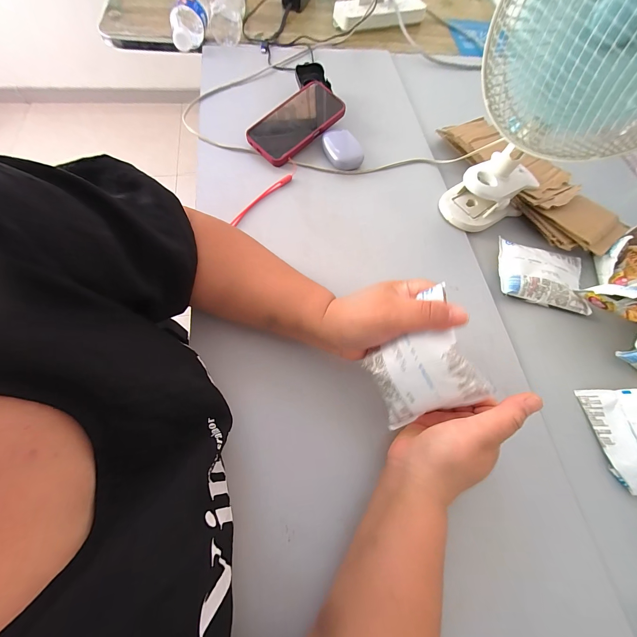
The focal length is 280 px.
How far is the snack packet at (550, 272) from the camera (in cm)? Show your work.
Edge pixels: (499, 285), (591, 309)
True size ≈ 13.6 cm
Size in the image = √((591 − 499)² + (309 − 285)²) = 95 px
Depth = focal length × true size / size in the image = 280 × 13.6 / 95 = 40.1 cm
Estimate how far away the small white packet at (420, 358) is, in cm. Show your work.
Edge pixels: (420, 292), (471, 405)
True size ≈ 11.1 cm
Size in the image = √((471 − 420)² + (405 − 292)²) = 124 px
Depth = focal length × true size / size in the image = 280 × 11.1 / 124 = 25.1 cm
